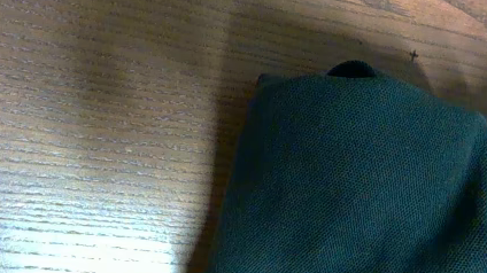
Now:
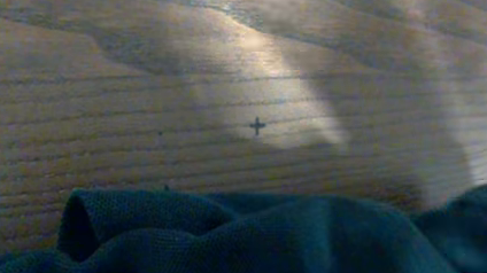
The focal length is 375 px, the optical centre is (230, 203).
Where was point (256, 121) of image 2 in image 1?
[414, 51]
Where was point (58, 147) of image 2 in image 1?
[308, 34]
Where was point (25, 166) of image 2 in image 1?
[290, 40]
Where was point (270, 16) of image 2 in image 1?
out of view
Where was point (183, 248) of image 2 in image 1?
moved
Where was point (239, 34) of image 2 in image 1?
out of view
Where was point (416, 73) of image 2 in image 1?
out of view
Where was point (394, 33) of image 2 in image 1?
out of view
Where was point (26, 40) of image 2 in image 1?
out of view
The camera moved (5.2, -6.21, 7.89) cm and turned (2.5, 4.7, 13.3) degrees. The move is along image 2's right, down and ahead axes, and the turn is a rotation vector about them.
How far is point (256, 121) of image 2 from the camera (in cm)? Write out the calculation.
Match in image 1: (414, 51)
Lens distortion: small
Corrected for the turn = (414, 51) rotated by (-2.5, -4.7, -13.3) degrees = (339, 41)
Disparity in x = 339 - 256 = 83 px
Pixels from centre = 339 - 230 = 109 px
Depth = (focal length × move right - pixels from centre × move ahead) / disparity = (375 × 5.2 - 109 × 7.89) / 83 = (1950 - 860.01) / 83 = 1089.99 / 83 = 13.1 cm
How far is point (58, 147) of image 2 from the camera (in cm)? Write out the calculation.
Match in image 1: (308, 34)
Lens distortion: small
Corrected for the turn = (308, 34) rotated by (-2.5, -4.7, -13.3) degrees = (238, 45)
Disparity in x = 238 - 58 = 180 px
Pixels from centre = 238 - 230 = 8 px
Depth = (focal length × move right - pixels from centre × move ahead) / disparity = (375 × 5.2 - 8 × 7.89) / 180 = (1950 - 63.12) / 180 = 1886.88 / 180 = 10.5 cm
